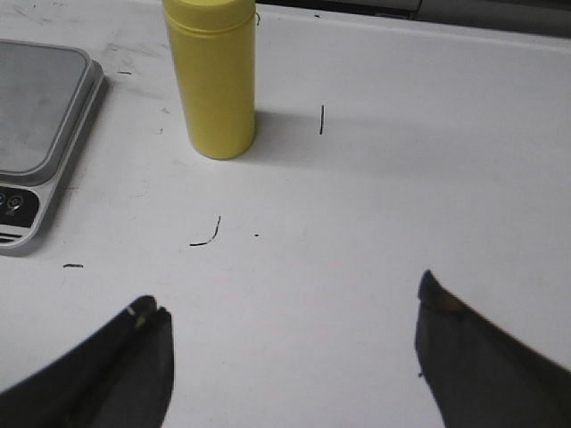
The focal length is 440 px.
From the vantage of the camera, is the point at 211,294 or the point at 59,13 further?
the point at 59,13

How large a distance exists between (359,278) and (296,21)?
31.9cm

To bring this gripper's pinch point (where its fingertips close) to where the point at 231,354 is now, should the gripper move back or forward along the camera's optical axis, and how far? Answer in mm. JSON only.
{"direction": "forward", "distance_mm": 209}

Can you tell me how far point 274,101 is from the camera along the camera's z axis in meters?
0.454

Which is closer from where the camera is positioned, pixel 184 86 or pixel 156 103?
pixel 184 86

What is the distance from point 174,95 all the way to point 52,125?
12.1cm

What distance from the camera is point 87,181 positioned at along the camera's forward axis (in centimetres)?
39.0

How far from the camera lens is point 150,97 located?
1.456 ft

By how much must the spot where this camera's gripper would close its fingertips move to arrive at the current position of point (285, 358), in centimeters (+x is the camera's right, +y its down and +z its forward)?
(-0.1, 8.3, 21.0)

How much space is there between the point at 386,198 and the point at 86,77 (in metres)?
0.296

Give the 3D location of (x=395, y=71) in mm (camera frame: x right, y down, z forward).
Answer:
(124, -145, 487)

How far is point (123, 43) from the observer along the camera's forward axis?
48.0 cm

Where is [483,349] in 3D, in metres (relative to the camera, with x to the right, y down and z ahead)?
(0.037, 0.027, 0.082)

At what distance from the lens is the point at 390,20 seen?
1.723 feet

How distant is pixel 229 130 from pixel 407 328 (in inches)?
8.55

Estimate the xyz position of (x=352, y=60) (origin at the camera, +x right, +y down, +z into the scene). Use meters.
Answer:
(0.078, -0.160, 0.492)

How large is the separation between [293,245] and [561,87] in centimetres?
36.1

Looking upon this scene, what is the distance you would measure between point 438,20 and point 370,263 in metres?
0.341

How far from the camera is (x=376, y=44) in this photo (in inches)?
19.94

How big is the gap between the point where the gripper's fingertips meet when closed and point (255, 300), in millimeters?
237

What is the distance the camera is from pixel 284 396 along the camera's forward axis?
313 millimetres

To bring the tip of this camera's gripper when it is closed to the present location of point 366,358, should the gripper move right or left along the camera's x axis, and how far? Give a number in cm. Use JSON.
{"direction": "right", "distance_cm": 5.9}

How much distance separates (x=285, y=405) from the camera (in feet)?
1.019

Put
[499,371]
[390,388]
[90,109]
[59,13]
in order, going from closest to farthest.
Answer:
[499,371], [390,388], [90,109], [59,13]

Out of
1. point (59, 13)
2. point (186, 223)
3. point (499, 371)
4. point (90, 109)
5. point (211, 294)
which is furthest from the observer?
point (59, 13)

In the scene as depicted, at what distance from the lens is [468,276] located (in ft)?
1.211
